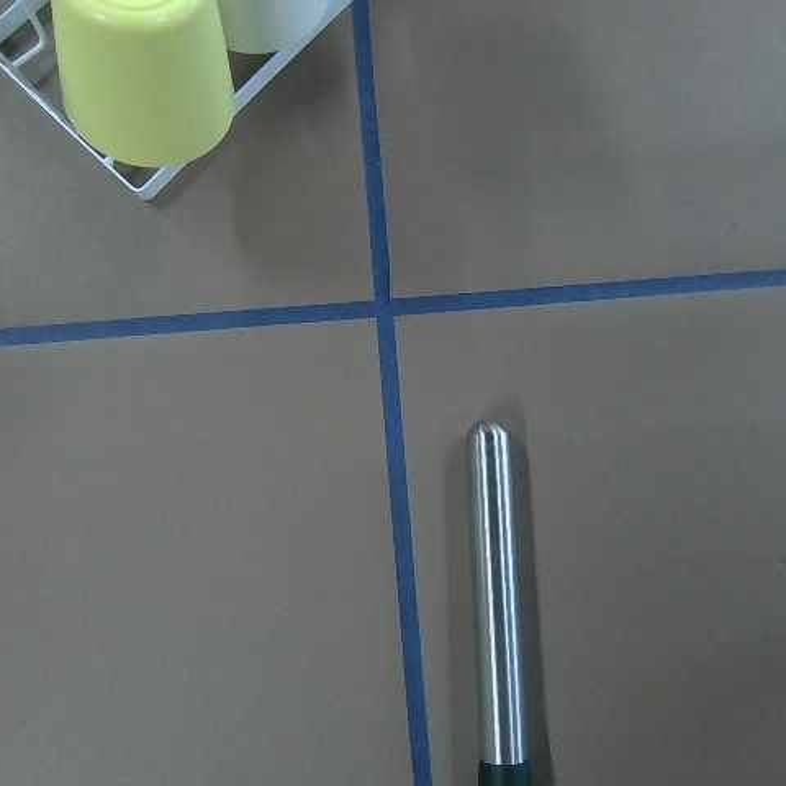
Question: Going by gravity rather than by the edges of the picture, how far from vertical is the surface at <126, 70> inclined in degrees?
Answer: 29

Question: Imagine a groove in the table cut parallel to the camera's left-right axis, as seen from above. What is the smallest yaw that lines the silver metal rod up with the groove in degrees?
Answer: 88

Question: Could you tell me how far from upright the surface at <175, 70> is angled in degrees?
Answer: 21

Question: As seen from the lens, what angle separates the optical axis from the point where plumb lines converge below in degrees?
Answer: 7

